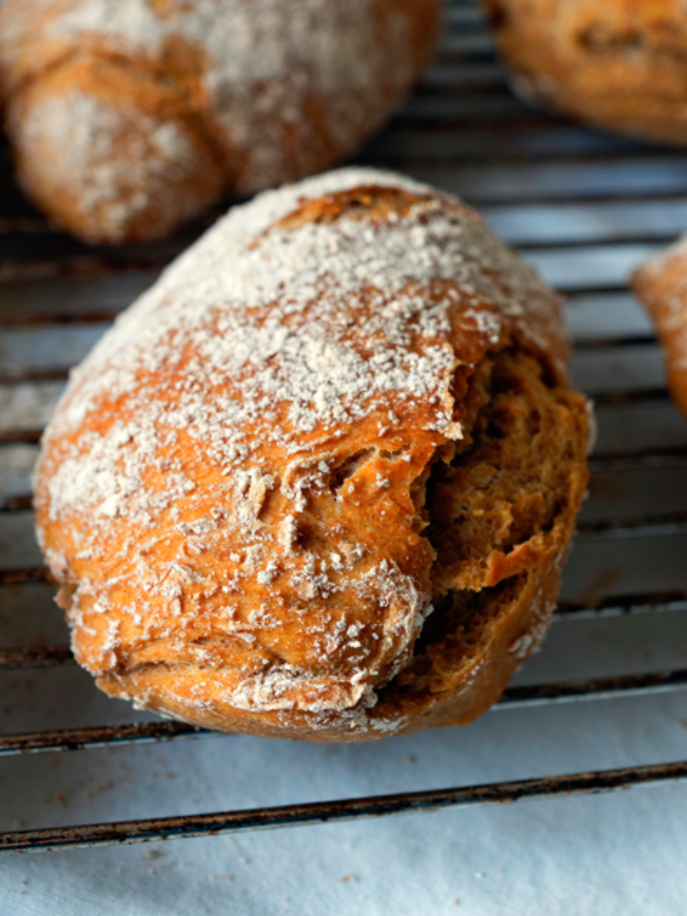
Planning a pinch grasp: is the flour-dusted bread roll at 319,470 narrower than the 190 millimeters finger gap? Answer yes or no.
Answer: Yes.
